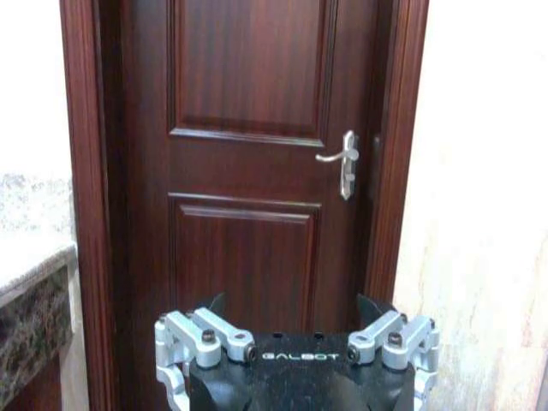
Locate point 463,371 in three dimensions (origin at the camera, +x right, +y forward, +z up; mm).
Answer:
(564, 846, -371)

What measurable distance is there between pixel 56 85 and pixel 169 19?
0.32 metres

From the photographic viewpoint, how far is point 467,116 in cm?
72.7

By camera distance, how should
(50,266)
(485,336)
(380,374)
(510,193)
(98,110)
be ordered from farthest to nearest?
(485,336) > (510,193) > (98,110) > (50,266) > (380,374)

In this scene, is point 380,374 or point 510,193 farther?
point 510,193

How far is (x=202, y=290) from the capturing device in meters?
0.89

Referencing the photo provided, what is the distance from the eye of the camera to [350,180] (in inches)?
32.55

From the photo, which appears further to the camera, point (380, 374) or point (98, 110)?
point (98, 110)

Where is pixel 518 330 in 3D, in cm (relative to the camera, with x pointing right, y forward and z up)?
(71.5, 82.9, -27.3)

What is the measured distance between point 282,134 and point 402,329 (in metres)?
0.71

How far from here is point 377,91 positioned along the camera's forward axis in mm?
762

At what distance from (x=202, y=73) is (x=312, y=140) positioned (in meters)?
0.34

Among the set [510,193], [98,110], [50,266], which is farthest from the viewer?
[510,193]

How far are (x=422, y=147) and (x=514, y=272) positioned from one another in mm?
399

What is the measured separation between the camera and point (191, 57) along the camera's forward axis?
2.554ft

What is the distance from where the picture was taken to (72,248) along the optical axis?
0.73 metres

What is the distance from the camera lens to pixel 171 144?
0.81 m

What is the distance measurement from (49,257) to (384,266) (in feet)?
2.75

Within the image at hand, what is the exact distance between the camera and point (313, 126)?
0.82m

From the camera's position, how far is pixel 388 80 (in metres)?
0.71

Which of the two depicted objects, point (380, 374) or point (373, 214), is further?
point (373, 214)

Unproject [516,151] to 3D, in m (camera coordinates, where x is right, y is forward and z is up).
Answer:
(0.638, 0.745, 0.114)

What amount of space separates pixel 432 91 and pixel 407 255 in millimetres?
335
